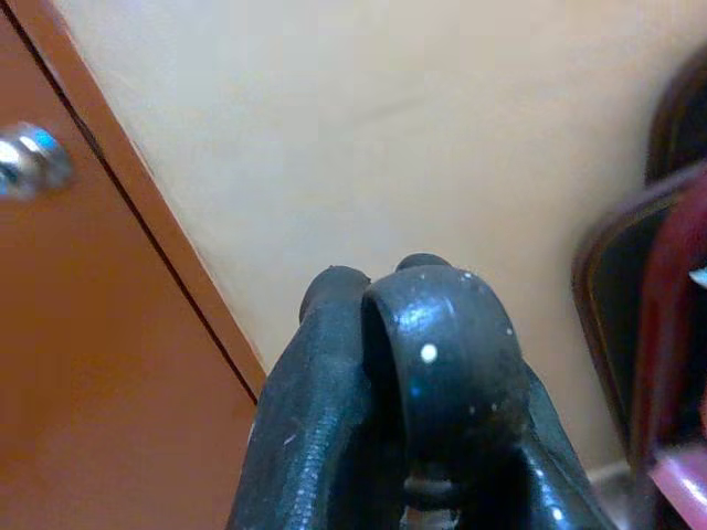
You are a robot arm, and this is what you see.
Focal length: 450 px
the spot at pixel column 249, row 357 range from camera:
591 mm
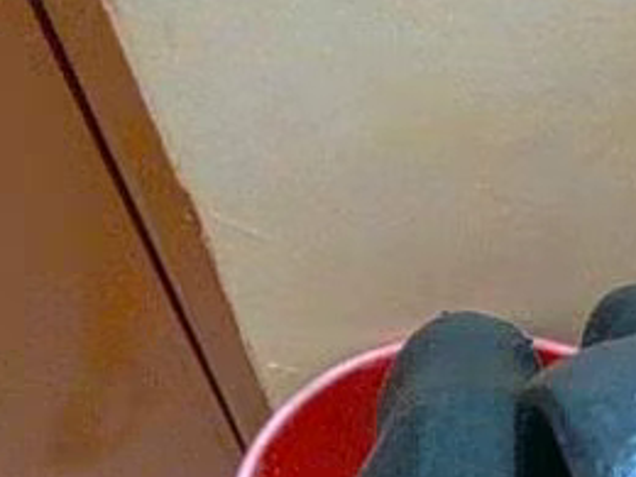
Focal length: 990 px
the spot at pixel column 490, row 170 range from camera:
623 mm
